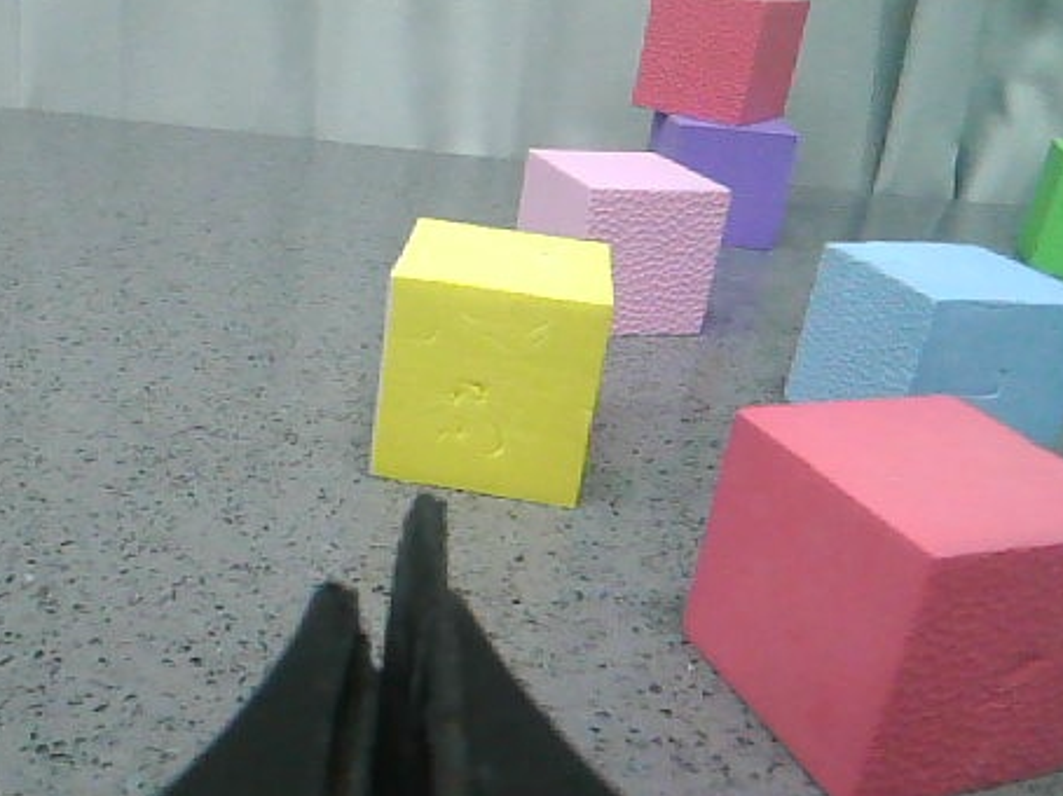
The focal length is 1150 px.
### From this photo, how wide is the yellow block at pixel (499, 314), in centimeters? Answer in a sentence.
The yellow block at pixel (499, 314) has a width of 5.9 centimeters.

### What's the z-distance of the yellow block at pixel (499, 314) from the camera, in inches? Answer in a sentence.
In this image, the depth of the yellow block at pixel (499, 314) is roughly 12.0 inches.

